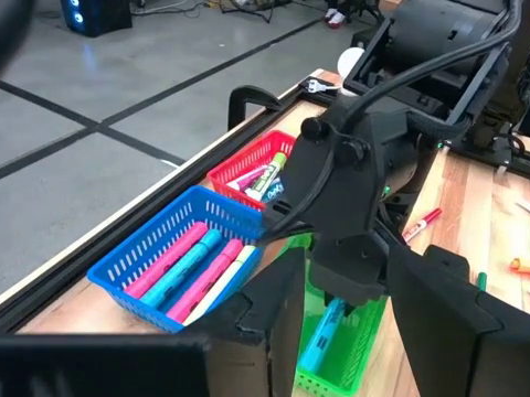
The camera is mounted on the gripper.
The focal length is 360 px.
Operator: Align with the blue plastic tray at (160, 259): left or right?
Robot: left
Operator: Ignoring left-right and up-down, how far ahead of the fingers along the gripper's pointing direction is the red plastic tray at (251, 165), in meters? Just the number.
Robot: 0.394
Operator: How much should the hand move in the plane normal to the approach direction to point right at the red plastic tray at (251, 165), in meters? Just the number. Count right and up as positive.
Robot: [-0.104, -0.069]
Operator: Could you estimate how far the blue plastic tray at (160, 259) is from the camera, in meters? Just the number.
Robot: 0.374
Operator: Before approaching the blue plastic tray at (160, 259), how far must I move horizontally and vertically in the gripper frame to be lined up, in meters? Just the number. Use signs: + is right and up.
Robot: [-0.175, -0.130]
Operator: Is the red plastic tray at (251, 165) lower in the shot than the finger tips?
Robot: no
